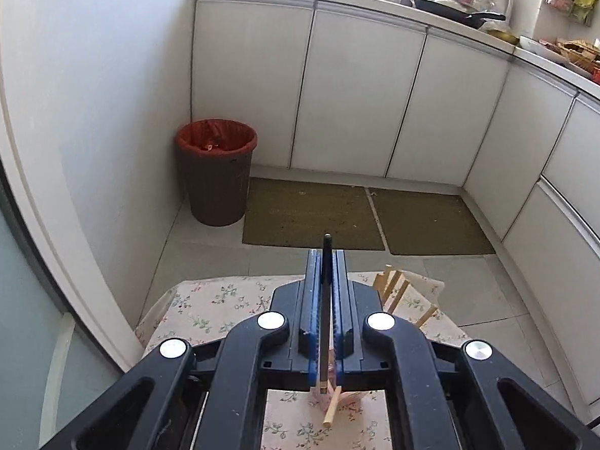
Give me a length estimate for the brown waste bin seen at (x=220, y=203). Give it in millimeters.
Around 369 millimetres
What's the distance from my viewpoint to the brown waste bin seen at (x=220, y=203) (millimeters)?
Around 973 millimetres
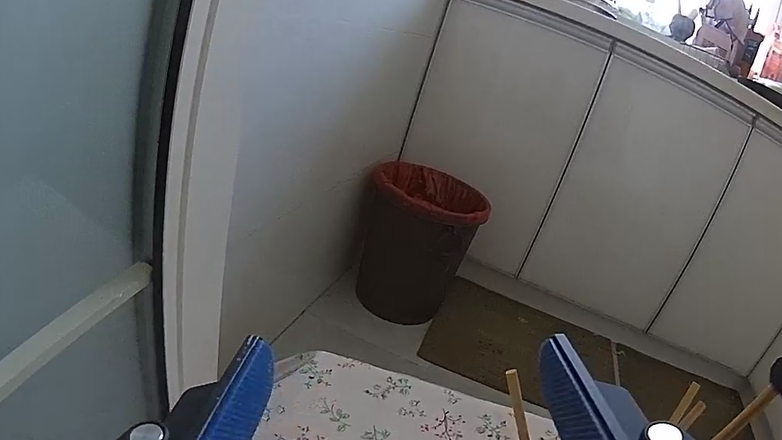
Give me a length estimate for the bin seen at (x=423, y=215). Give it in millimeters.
Around 369 millimetres
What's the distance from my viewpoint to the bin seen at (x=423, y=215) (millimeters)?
Around 886 millimetres
